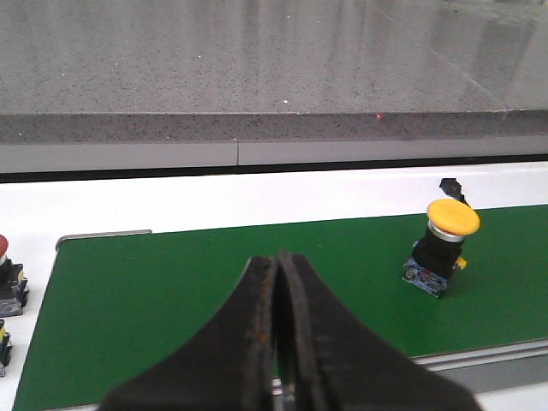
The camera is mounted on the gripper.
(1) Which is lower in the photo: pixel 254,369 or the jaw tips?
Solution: Pixel 254,369.
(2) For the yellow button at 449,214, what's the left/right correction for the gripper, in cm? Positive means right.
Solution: 14.0
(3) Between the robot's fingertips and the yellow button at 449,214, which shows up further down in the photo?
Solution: The robot's fingertips.
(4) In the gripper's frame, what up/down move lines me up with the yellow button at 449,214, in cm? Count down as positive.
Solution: 6.3
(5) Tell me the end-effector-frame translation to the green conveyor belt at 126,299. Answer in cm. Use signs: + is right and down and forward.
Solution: (-11.2, 12.4, 18.2)
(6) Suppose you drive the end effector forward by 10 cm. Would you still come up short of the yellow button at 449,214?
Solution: Yep.
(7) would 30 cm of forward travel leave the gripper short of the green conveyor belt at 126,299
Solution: Nope.
